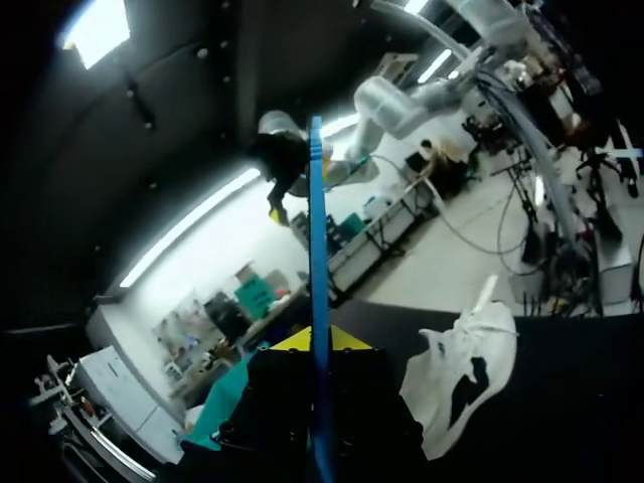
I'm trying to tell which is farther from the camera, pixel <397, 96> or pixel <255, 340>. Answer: It would be pixel <255, 340>.
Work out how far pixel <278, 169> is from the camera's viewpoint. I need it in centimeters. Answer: 34 centimeters.
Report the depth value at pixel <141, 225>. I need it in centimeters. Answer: Estimated at 239 centimeters.
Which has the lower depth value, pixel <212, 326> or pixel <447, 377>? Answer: The nearer one is pixel <447, 377>.
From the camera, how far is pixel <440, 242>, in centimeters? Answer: 254 centimeters or so.
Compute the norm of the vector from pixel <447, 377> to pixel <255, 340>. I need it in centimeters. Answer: My estimate is 277 centimeters.
